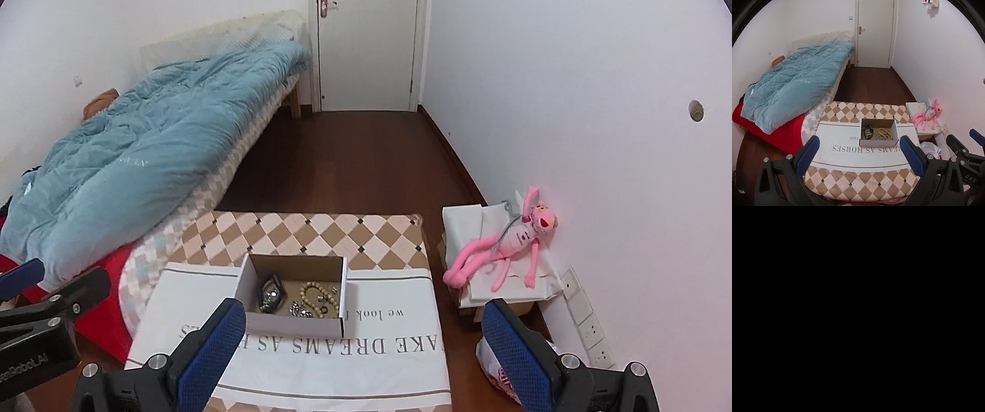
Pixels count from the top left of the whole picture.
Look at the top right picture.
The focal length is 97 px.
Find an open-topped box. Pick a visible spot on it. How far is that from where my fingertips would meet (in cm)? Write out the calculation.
Where the fingertips would meet: pixel (859, 132), depth ≈ 13.1 cm
Open-topped box: pixel (879, 142), depth ≈ 41.1 cm
Ahead = object depth - fingertip depth = 41.1 - 13.1 = 28.0 cm
Right of the fingertips ≈ 8.8 cm
Down from the fingertips ≈ 12.3 cm
Distance = √(ahead² + right² + down²) = √(28.0² + 8.8² + 12.3²) = 31.8 cm
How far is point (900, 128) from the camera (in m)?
0.518
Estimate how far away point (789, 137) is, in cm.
43.5
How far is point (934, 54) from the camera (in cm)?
75.2
